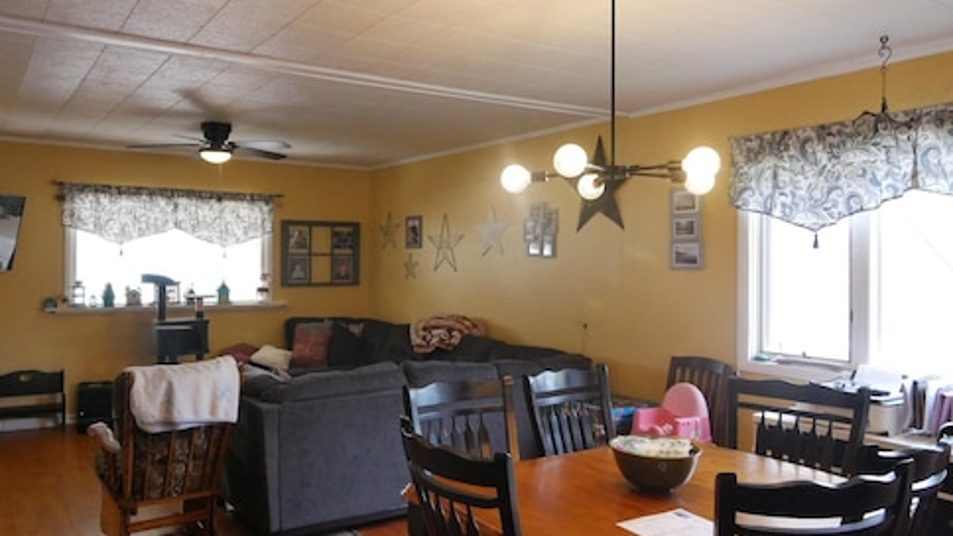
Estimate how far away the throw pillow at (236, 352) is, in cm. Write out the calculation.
Edges: (219, 350), (250, 362)
True span ≈ 31.2 cm
Span in pixels = √((250 − 219)² + (362 − 350)²) = 33 px
Focal length ≈ 740 px
Distance from the camera = focal length × true span ÷ span in pixels = 740 × 31.2 ÷ 33 = 699.6 cm
